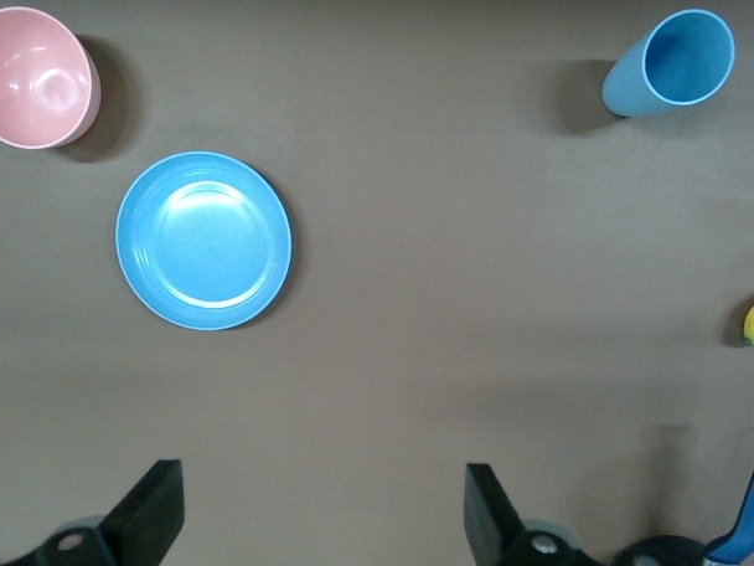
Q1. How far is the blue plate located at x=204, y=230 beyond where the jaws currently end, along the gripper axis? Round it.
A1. ~40cm

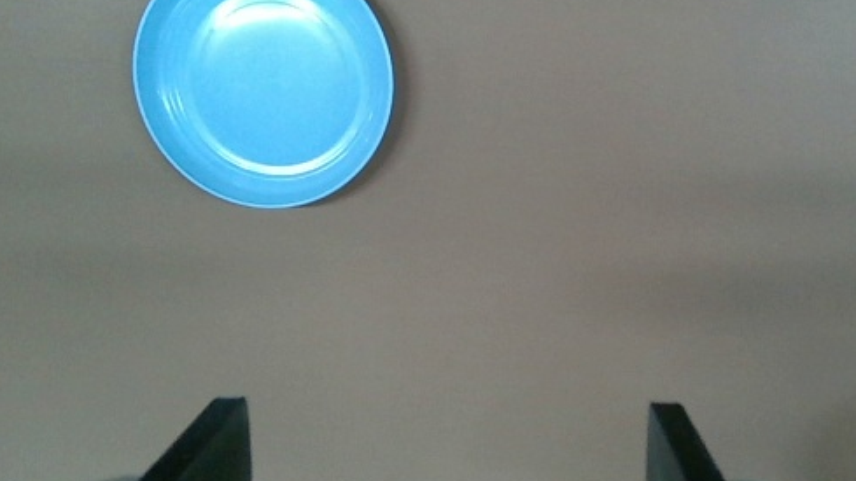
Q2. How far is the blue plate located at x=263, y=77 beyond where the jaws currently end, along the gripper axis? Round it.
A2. ~37cm

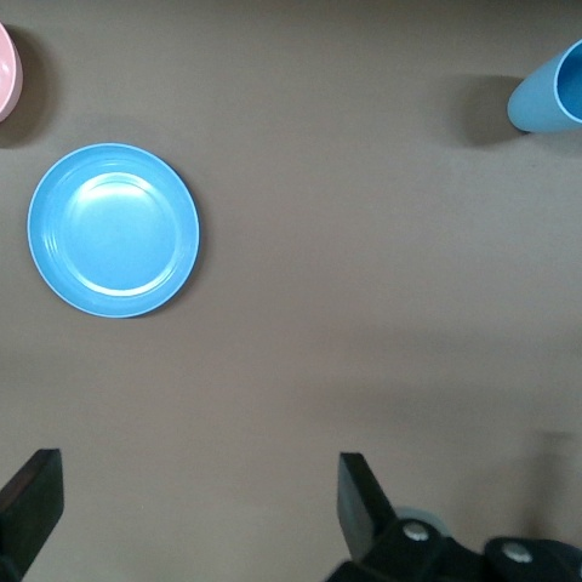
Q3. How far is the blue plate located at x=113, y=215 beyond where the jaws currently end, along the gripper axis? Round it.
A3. ~40cm

